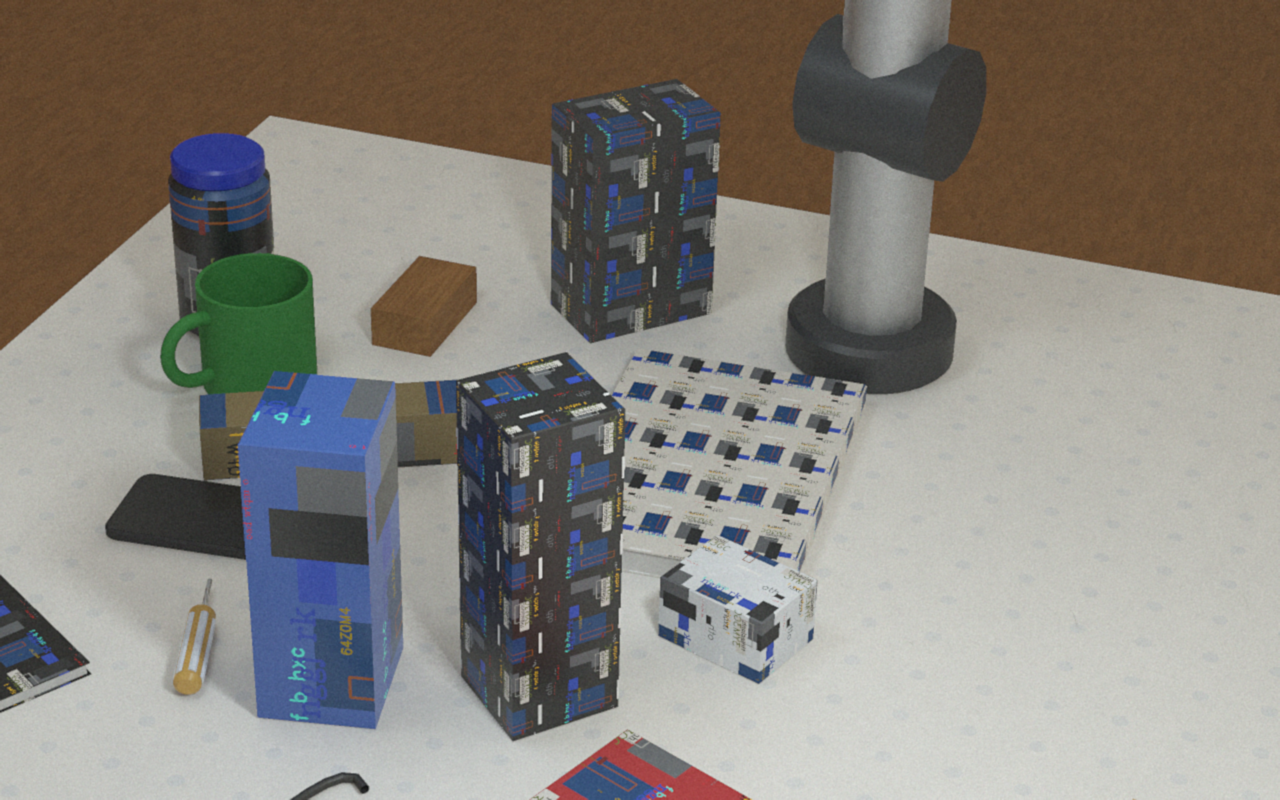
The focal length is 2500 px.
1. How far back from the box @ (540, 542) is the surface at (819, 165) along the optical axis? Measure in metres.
2.17
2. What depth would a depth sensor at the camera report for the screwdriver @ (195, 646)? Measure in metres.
1.44
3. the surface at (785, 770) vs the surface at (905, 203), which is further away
surface at (905, 203)
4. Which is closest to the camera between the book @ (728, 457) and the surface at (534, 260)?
book @ (728, 457)
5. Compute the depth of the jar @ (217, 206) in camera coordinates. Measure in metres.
1.70
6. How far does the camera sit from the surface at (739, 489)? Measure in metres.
1.59
